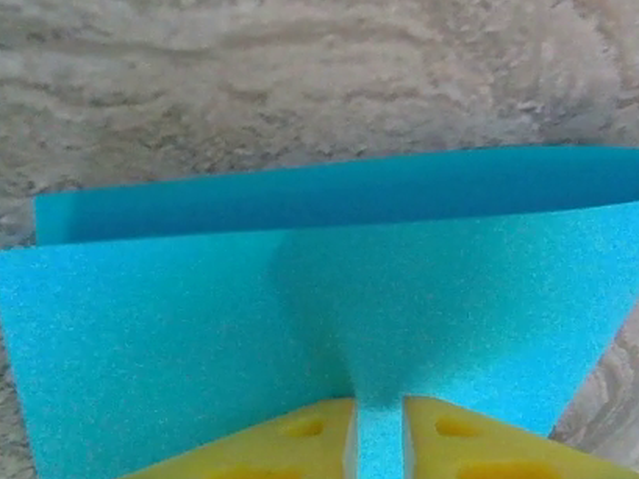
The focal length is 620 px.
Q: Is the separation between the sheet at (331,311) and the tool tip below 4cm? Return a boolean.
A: True
